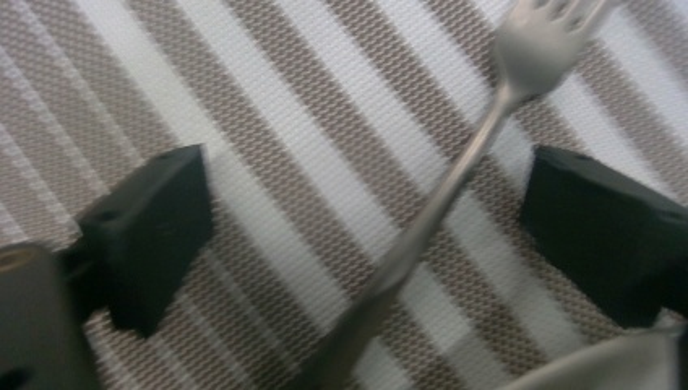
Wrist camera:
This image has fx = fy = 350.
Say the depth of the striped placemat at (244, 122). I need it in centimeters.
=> around 9.7 centimeters
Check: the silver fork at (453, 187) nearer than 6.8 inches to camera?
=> yes
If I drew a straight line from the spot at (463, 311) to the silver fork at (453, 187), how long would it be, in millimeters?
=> around 35 millimeters
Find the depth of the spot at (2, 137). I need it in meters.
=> around 0.095 meters
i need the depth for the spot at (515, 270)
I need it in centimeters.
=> around 9.9 centimeters
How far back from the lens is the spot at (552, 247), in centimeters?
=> around 7.6 centimeters
